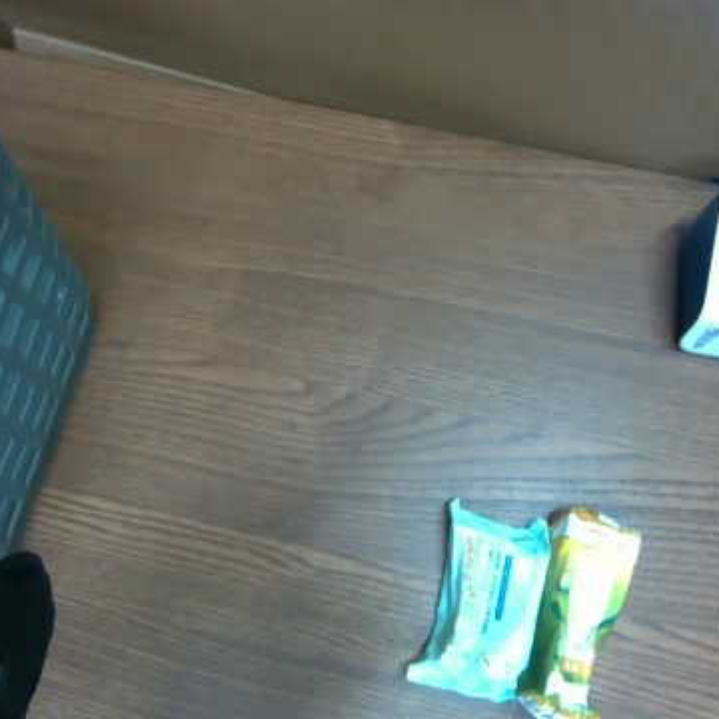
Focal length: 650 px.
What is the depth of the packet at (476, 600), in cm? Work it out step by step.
Real size ≈ 6.4 cm
Endpoints: (443, 592), (536, 615)
Apparent size = sqrt((536 - 443)^2 + (615 - 592)^2) = 96 px
Distance from the camera = focal length * real size / apparent size = 650 * 6.4 / 96 = 43.3 cm
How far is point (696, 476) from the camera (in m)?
0.495
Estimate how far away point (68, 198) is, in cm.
56.4
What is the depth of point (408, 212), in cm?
56.1
